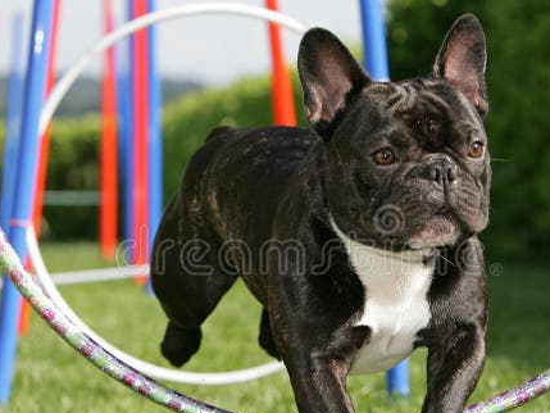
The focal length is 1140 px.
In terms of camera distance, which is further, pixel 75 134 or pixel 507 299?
pixel 75 134

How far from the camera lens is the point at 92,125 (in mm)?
21208

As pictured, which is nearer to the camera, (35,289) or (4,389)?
(35,289)

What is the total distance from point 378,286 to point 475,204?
30 cm

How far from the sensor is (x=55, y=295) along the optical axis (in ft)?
15.5

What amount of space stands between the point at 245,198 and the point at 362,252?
2.14 feet

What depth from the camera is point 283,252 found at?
9.18ft

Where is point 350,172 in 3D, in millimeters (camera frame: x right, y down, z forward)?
(176, -79, 2648)

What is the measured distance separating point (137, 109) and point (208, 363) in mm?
3567

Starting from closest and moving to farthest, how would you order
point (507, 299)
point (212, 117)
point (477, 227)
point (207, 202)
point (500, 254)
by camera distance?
point (477, 227) → point (207, 202) → point (507, 299) → point (500, 254) → point (212, 117)

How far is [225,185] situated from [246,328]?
4.27 m

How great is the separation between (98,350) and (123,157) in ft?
30.3

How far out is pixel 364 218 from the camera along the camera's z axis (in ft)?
8.57

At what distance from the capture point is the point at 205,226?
3.62 metres

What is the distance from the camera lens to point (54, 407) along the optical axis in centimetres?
536

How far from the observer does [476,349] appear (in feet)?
8.89

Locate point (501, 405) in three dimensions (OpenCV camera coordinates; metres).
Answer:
(0.55, 0.48, 2.73)

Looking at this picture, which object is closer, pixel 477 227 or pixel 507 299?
pixel 477 227

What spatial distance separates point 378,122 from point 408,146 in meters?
0.09

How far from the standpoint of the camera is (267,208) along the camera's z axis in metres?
3.15

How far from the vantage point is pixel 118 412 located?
17.2ft

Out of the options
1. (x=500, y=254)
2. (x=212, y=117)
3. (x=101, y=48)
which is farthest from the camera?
(x=212, y=117)

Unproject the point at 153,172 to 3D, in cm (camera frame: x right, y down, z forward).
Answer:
(-91, -25, 857)
